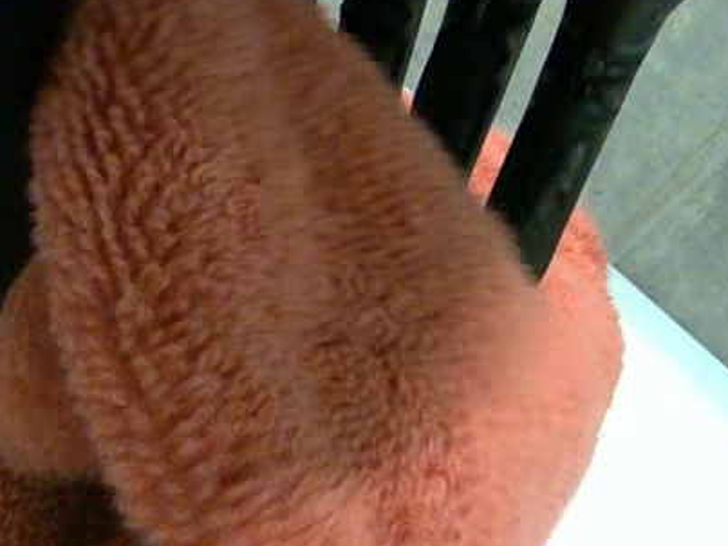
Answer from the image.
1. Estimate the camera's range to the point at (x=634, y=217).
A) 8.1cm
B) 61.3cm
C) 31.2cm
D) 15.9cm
B
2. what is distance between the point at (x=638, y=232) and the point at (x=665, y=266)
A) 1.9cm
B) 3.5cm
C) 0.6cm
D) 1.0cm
B
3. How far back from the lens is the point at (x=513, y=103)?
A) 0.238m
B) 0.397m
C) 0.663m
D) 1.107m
C
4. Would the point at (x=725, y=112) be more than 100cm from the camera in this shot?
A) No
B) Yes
A
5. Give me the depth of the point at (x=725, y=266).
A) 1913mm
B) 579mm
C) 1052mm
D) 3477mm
B
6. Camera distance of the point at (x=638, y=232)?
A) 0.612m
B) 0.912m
A
